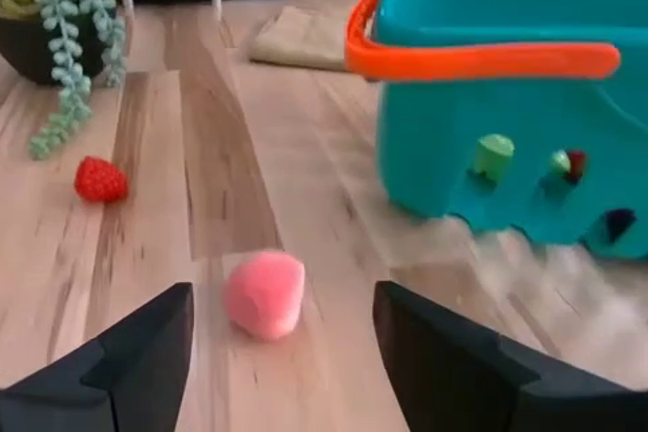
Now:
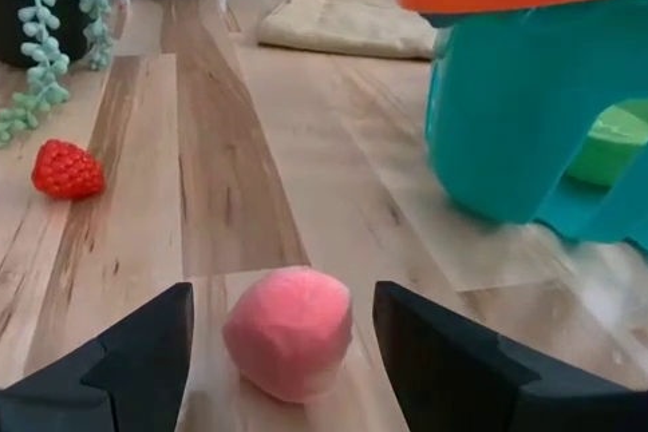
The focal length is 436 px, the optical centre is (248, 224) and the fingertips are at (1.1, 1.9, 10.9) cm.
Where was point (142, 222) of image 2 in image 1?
[159, 219]
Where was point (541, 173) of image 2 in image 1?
[445, 181]
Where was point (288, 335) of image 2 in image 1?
[263, 296]
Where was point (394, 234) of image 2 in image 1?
[347, 226]
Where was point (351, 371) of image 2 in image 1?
[305, 318]
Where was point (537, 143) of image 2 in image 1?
[440, 161]
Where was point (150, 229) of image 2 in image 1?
[165, 224]
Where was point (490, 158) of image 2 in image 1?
[412, 171]
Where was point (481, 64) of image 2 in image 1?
[402, 109]
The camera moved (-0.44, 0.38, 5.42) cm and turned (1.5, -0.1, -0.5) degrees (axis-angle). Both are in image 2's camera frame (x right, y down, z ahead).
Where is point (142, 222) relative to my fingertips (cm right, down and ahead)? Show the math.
Same point in image 1: (159, 219)
Lens distortion: small
Without the rotation = (159, 219) rotated by (-1.5, 0.1, 0.5) degrees = (160, 230)
Disparity in x = 160 - 142 = 18 px
Pixels from centre = 160 - 248 = -88 px
Depth = (focal length * move right - pixels from centre * move ahead) / disparity = (436 * (-0.44) - (-88) * 5.42) / 18 = (-191.84 - (-476.96)) / 18 = 285.12 / 18 = 15.8 cm
Right of the camera = (x - centre x) * depth / focal length = (142 - 248) * 15.8 / 436 = -3.8 cm
Down from the camera = (y - centre y) * depth / focal length = (222 - 224) * 15.8 / 436 = -0.1 cm
Offset = (right, down, depth) - fingertips = (-3.8, -0.1, 15.8) - (1.1, 1.9, 10.9) = (-4.9, -2.0, 4.9) cm
Would closing now pinch that exact spot? no
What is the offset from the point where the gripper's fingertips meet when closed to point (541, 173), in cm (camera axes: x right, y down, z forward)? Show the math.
Same point in image 1: (445, 181)
Lens distortion: small
Without the rotation = (445, 181) rotated by (-1.5, 0.1, 0.5) degrees = (446, 194)
Disparity in x = 446 - 541 = -95 px
Pixels from centre = 446 - 248 = 198 px
Depth = (focal length * move right - pixels from centre * move ahead) / disparity = (436 * (-0.44) - 198 * 5.42) / (-95) = (-191.84 - 1073.16) / (-95) = -1265 / (-95) = 13.3 cm
Right of the camera = (x - centre x) * depth / focal length = (541 - 248) * 13.3 / 436 = 8.9 cm
Down from the camera = (y - centre y) * depth / focal length = (173 - 224) * 13.3 / 436 = -1.6 cm
Offset = (right, down, depth) - fingertips = (8.9, -1.6, 13.3) - (1.1, 1.9, 10.9) = (7.8, -3.5, 2.4) cm
Would closing now pinch that exact spot? no
